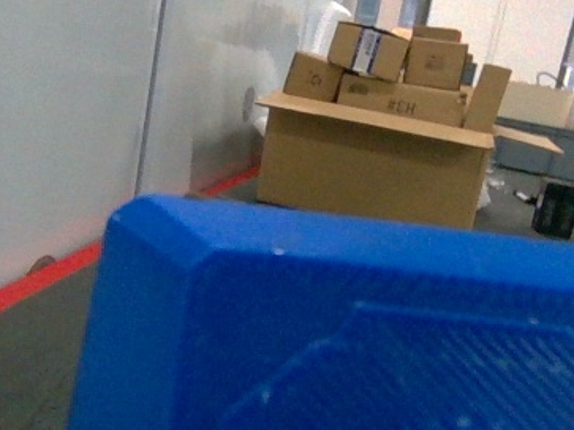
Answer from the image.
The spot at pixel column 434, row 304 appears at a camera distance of 78 mm.
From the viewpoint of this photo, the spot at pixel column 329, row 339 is 75 mm away.
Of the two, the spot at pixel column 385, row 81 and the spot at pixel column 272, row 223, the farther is the spot at pixel column 385, row 81.
